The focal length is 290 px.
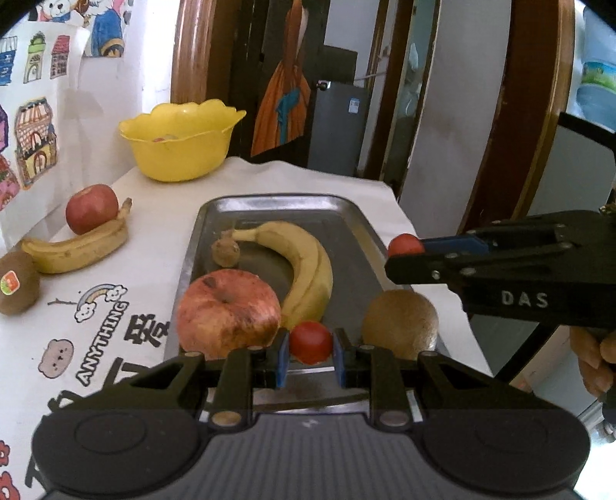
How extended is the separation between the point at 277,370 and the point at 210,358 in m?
0.065

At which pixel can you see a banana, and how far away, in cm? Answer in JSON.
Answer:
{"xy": [303, 265], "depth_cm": 24.0}

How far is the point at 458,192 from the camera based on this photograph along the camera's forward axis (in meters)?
1.056

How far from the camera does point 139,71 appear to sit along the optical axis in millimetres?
394

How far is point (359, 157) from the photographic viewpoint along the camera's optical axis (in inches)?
94.36

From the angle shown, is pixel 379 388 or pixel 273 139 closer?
pixel 379 388

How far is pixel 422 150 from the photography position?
1.400 m

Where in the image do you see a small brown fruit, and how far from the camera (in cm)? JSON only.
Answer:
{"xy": [225, 252], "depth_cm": 25.7}

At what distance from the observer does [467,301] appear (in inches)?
4.48

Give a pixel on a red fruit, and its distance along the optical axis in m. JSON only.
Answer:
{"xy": [310, 342], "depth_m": 0.145}

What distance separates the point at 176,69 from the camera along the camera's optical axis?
0.419 m

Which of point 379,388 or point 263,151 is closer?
point 379,388

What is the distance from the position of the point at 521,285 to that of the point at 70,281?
345 mm

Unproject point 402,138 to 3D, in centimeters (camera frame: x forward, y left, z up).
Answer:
(214.2, -76.8, 106.9)

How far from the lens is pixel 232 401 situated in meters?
0.067

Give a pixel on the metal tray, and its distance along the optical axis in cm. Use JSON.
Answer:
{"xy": [269, 202], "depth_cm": 37.4}

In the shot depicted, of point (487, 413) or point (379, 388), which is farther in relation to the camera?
point (379, 388)

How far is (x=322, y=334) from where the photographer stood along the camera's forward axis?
14.8 cm

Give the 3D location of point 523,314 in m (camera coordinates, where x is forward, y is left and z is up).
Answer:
(0.091, -0.085, -0.020)

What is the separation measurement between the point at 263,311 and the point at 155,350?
9.5cm

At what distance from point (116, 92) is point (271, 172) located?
342mm
